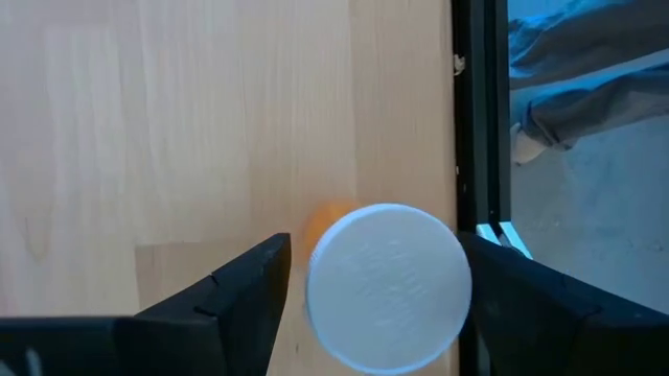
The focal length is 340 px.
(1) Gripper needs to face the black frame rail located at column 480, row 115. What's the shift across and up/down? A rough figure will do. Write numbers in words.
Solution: Right: fifty-seven millimetres / up: thirty-five millimetres
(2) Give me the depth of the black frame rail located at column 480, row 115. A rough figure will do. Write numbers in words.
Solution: One hundred fifty-eight millimetres
